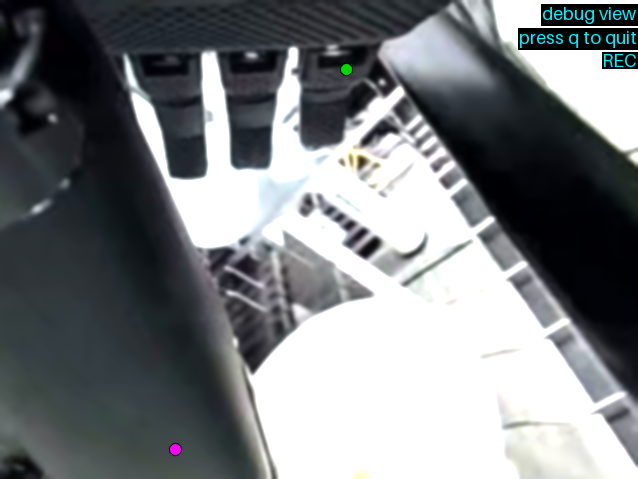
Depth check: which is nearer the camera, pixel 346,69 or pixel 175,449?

pixel 175,449

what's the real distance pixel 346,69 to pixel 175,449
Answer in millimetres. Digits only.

87

